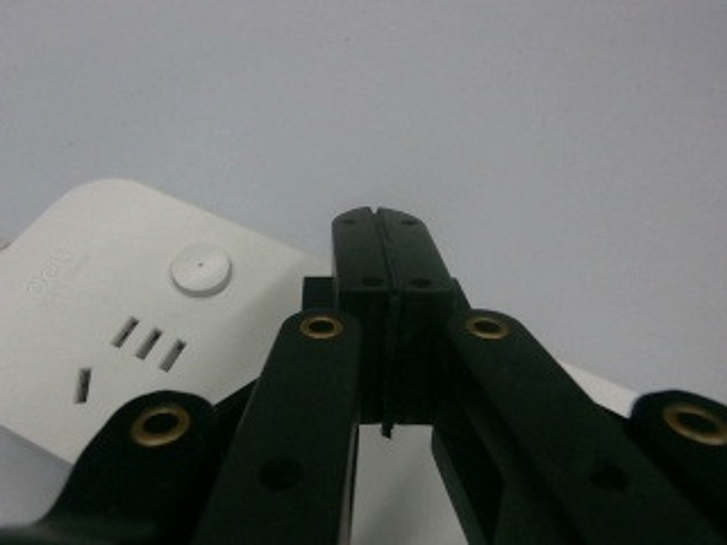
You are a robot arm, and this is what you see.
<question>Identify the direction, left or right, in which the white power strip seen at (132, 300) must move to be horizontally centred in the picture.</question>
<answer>right</answer>
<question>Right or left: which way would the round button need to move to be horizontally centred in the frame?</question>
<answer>right</answer>
